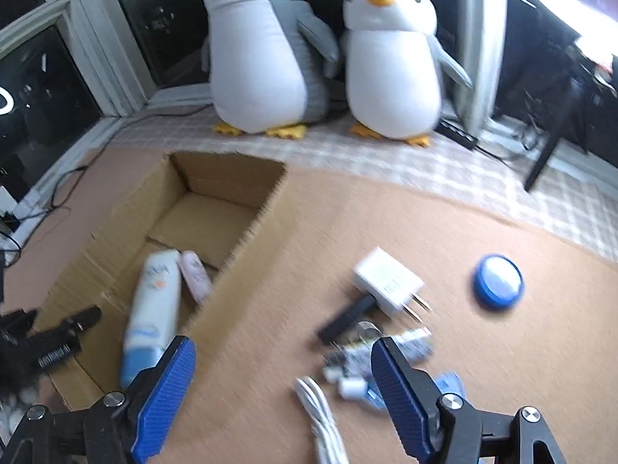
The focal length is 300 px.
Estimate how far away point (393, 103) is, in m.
0.283
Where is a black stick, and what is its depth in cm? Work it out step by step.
Position in the image: (345, 315)
Edges: (319, 340), (374, 297)
Apparent size = √((374 - 319)² + (340 - 297)²) = 70 px
Actual size ≈ 5.2 cm
Depth = focal length · actual size / apparent size = 300 · 5.2 / 70 = 22.3 cm
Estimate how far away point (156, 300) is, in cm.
23.1
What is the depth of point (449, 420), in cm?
6.3
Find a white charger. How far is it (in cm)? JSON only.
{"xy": [391, 287], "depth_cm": 20.9}
